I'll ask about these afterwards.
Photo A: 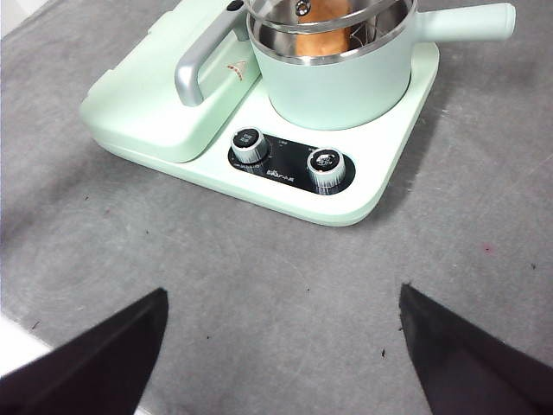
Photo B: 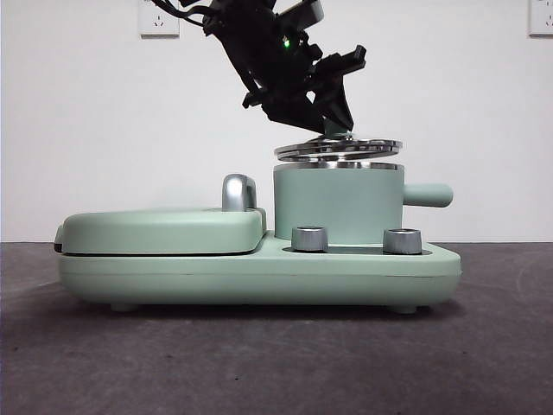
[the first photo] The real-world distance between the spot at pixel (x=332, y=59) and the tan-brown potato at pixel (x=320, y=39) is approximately 38 mm.
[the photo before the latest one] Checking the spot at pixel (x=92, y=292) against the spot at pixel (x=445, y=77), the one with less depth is the spot at pixel (x=92, y=292).
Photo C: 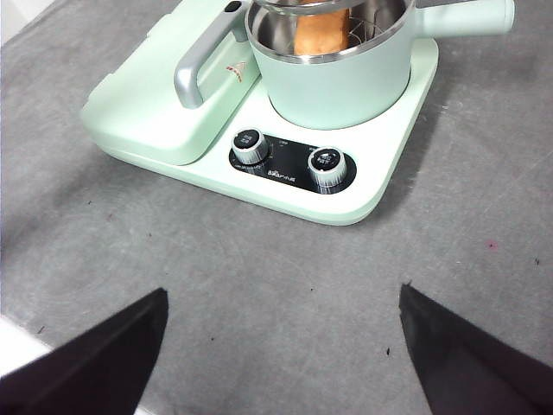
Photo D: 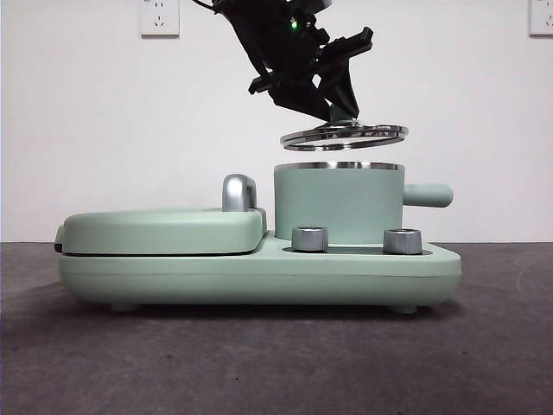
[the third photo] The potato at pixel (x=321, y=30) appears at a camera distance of 349 mm.
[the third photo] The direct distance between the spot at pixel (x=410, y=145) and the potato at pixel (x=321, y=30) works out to 157 mm.
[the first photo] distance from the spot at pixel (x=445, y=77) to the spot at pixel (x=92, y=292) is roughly 469 mm
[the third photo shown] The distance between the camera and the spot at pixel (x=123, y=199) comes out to 475 mm.
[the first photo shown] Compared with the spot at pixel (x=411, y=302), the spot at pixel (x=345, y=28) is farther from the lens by 224 mm.
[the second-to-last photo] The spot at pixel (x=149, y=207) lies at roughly 459 mm from the camera.
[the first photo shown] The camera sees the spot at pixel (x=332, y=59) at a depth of 322 mm.
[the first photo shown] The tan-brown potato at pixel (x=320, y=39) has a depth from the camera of 347 mm.
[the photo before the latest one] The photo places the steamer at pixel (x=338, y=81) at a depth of 339 mm.
